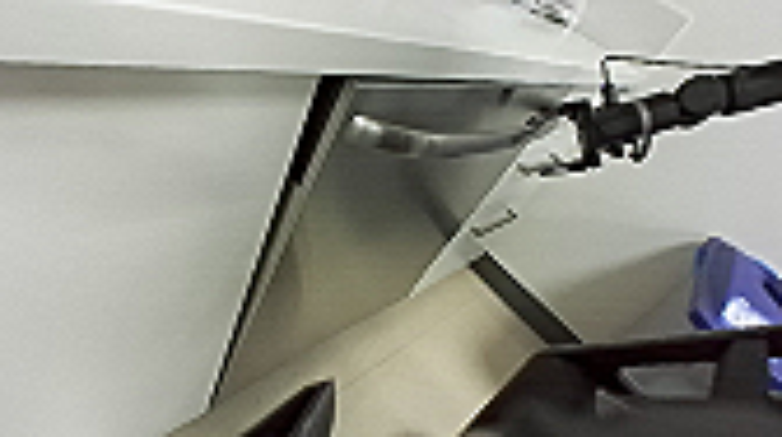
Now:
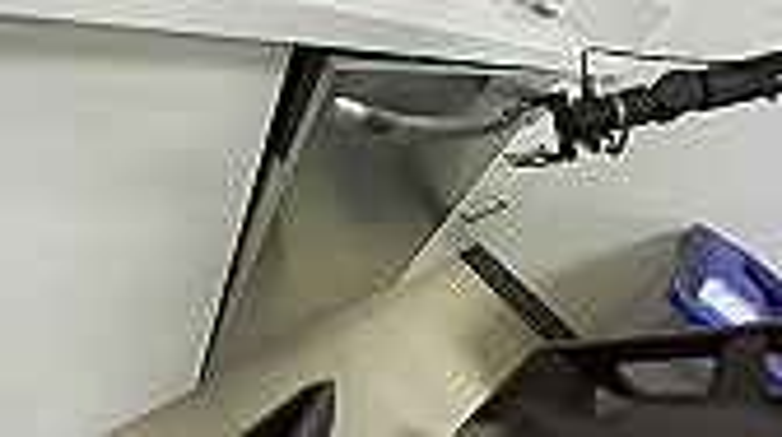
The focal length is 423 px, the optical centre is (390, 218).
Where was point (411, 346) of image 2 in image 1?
[420, 358]
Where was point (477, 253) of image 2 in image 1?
[486, 264]
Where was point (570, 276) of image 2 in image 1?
[582, 288]
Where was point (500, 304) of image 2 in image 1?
[510, 317]
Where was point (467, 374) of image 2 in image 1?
[476, 387]
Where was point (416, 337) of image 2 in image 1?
[425, 349]
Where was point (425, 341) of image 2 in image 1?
[434, 354]
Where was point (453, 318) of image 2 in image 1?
[463, 330]
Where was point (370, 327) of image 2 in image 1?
[378, 339]
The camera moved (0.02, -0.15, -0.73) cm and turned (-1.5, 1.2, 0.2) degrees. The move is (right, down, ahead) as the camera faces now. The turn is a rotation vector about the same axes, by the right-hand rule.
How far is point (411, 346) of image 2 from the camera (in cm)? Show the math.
Match in image 1: (420, 358)
Lens distortion: small
With the camera's turn undone = (420, 358) rotated by (1.5, -1.2, -0.2) degrees = (411, 346)
Shift in x = 411 − 411 = 0 px, too small to triangulate
Depth by eye ≈ 130.7 cm
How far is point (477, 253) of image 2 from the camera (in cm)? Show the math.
Match in image 1: (486, 264)
Lens distortion: small
With the camera's turn undone = (486, 264) rotated by (1.5, -1.2, -0.2) degrees = (477, 252)
Shift in y = 252 − 253 = -1 px, too small to triangulate
Depth by eye ≈ 167.3 cm
